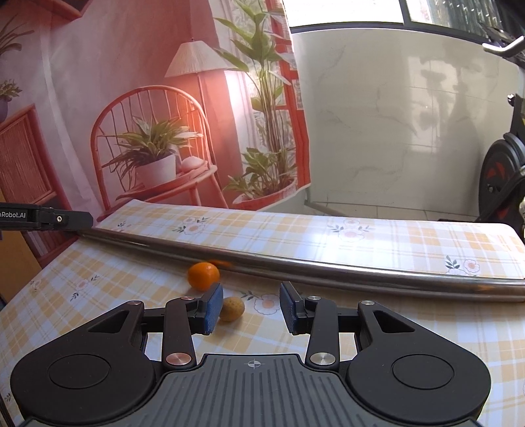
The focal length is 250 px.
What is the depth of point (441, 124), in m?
0.86
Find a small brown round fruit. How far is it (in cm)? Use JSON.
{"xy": [232, 310], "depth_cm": 24.1}
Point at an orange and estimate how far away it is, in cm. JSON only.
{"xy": [203, 275], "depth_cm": 28.3}
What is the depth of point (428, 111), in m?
0.86
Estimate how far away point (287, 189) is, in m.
1.11
